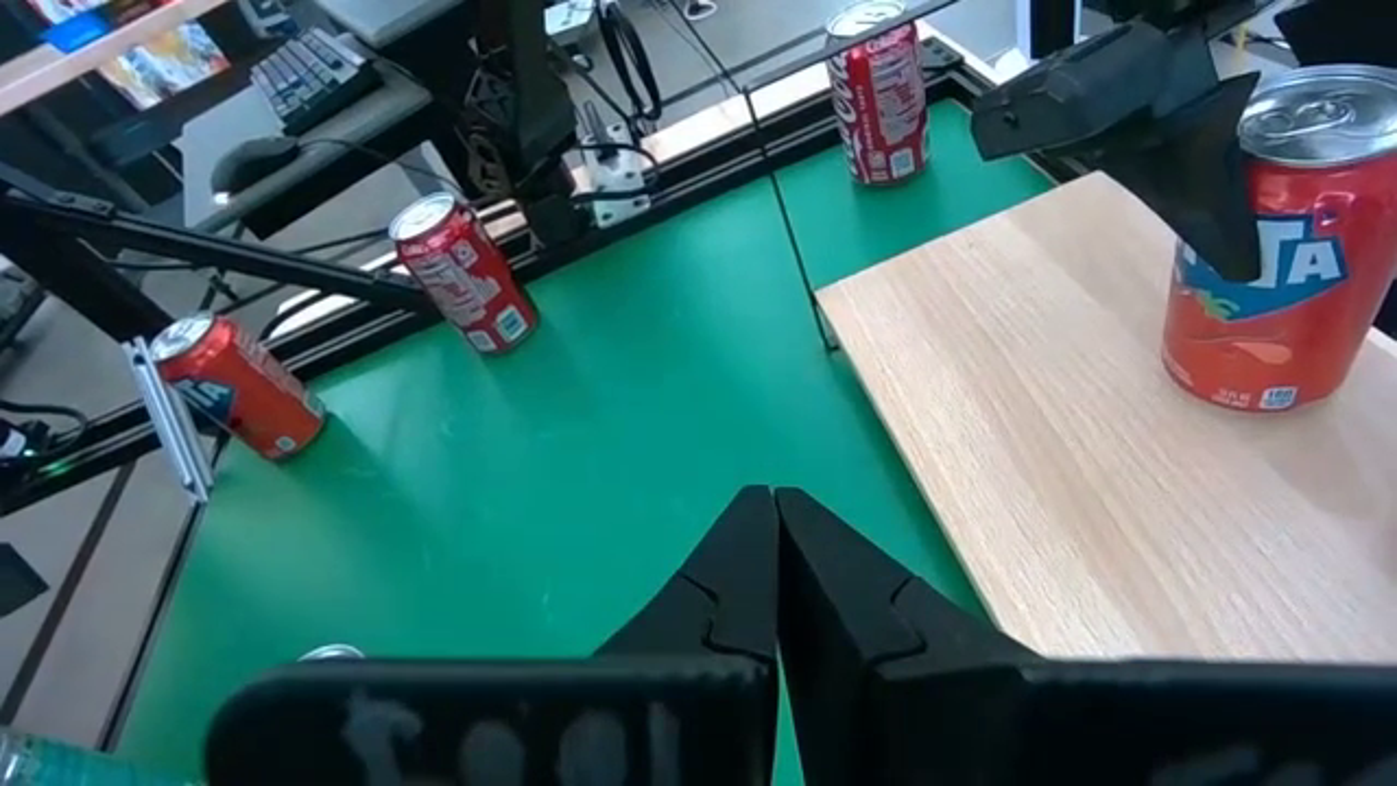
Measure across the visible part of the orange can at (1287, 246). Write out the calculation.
Real size ~ 12.6 cm
Endpoints: (1264, 411), (1312, 69)
Apparent size = sqrt((1312 - 1264)**2 + (411 - 69)**2) = 345 px
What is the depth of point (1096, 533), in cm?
28.3
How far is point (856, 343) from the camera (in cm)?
39.8
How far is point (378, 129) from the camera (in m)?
0.918
